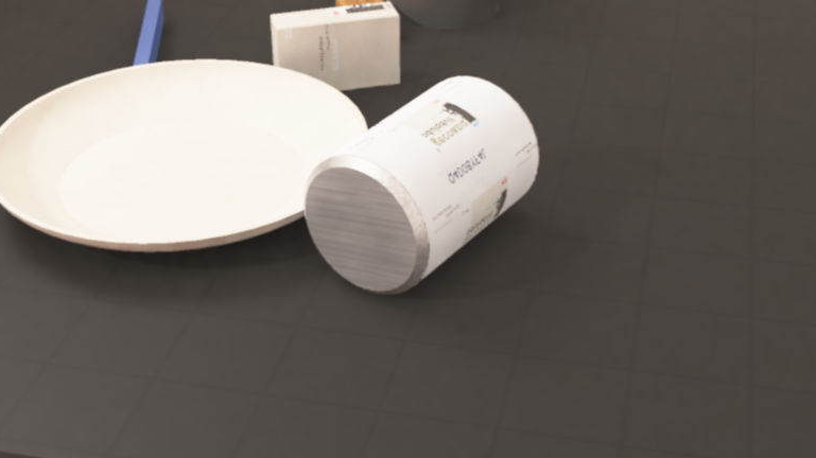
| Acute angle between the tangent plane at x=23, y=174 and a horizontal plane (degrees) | 28 |
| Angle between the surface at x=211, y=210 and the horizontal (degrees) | 0 |
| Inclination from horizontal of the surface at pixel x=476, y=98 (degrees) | 15 |
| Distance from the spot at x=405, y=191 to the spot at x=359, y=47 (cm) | 24.2 |
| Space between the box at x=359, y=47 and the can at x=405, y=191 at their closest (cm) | 12.4 |
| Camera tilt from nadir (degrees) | 58 |
